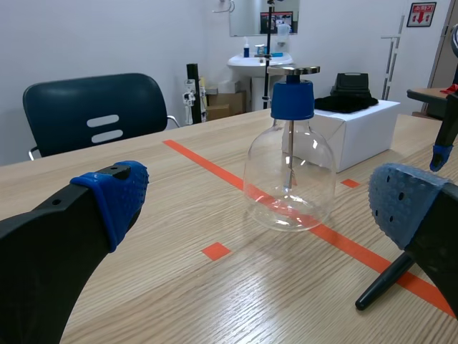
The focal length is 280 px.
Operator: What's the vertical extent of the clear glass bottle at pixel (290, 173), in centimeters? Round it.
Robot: In this pose, the height of the clear glass bottle at pixel (290, 173) is 14 centimeters.
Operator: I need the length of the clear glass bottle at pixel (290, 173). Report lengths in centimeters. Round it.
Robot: Measured along its longest side, the clear glass bottle at pixel (290, 173) is about 14 centimeters.
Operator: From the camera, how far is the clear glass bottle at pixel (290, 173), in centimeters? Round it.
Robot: Relative to the camera, the clear glass bottle at pixel (290, 173) sits at a depth of 25 centimeters.
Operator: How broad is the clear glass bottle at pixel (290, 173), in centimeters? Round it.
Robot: The estimated width of the clear glass bottle at pixel (290, 173) is 8 centimeters.
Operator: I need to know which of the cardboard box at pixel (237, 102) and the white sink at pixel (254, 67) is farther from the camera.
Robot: Depth comparison of the cardboard box at pixel (237, 102) and the white sink at pixel (254, 67): the farther is the cardboard box.
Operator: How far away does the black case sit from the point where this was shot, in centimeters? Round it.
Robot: The black case sits 225 centimeters from the camera.
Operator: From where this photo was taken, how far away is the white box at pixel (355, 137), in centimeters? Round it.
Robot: The distance between the lens and the white box at pixel (355, 137) is 40 centimeters.
